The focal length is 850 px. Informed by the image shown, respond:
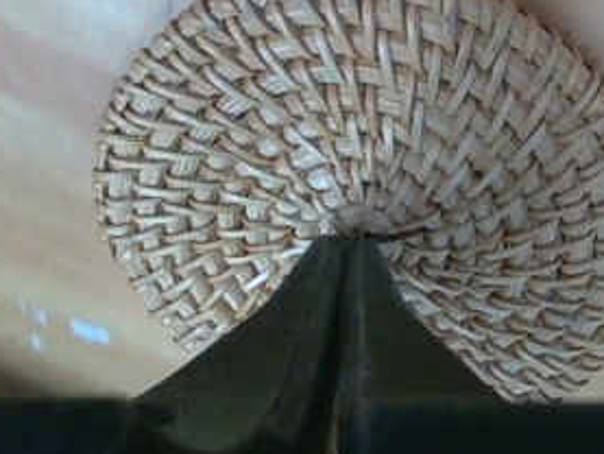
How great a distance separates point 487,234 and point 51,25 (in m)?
0.082

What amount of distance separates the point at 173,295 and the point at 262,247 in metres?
0.021

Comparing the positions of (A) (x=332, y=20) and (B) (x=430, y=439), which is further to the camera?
(A) (x=332, y=20)

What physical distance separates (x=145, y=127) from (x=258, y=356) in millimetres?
67

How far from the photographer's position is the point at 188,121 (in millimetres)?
145

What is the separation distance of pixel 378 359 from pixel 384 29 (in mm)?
59

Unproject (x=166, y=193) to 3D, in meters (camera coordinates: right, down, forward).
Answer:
(-0.023, -0.006, 0.152)

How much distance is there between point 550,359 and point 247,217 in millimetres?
61

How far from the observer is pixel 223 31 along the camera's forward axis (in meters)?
0.137

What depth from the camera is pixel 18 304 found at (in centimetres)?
18.4

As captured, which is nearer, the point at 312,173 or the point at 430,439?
the point at 430,439

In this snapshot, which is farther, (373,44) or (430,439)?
(373,44)

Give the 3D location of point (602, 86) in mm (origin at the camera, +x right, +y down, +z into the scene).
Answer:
(47, -22, 129)

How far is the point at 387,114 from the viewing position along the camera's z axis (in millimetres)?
136

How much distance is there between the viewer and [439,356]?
3.63 inches

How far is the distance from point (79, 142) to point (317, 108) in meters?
0.047

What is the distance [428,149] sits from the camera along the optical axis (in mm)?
137

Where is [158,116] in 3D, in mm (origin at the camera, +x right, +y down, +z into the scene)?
(-24, -19, 147)

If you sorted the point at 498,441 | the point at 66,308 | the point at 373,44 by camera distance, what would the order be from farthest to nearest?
the point at 66,308
the point at 373,44
the point at 498,441

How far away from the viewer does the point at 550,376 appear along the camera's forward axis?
0.511 ft

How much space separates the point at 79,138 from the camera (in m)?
0.157

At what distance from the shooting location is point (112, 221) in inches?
6.21

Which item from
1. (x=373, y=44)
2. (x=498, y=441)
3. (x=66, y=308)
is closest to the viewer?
(x=498, y=441)
